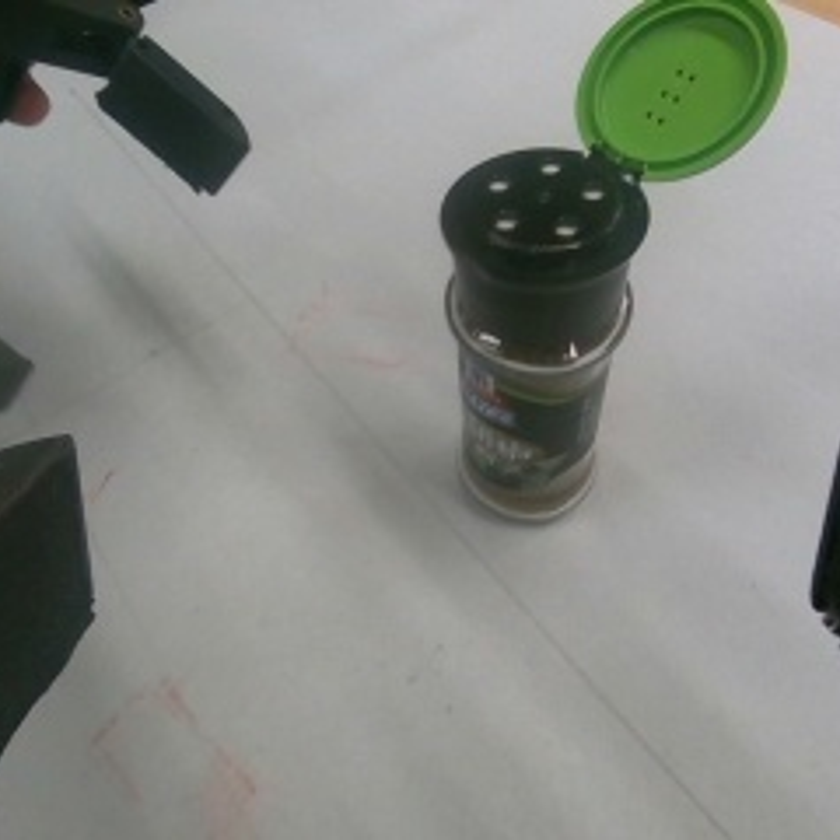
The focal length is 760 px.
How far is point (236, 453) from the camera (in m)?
0.254
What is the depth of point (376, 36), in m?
0.385
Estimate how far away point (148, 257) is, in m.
0.312
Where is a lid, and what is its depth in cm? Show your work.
Position in the image: (684, 78)
Edges: (579, 91), (778, 91)
Apparent size = 778 - 579 = 199 px
True size ≈ 4.0 cm
Depth = focal length × true size / apparent size = 760 × 4.0 / 199 = 15.3 cm
